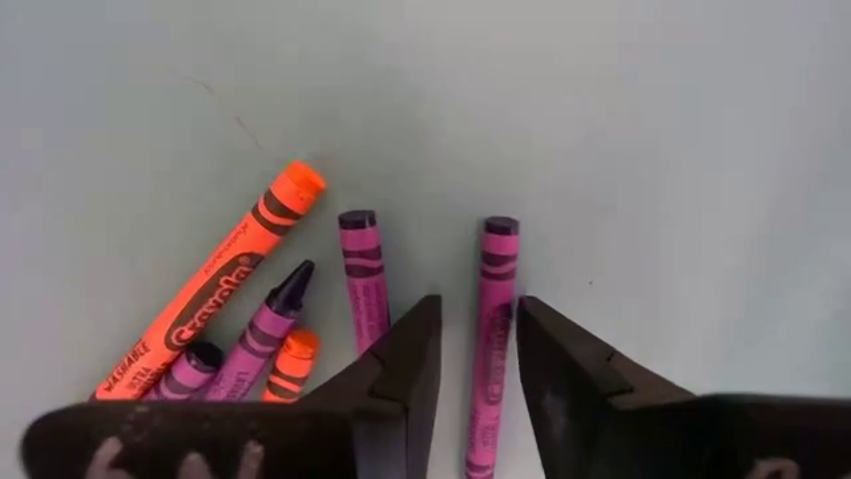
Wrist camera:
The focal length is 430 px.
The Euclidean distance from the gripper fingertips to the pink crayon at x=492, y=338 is 0.8 centimeters.
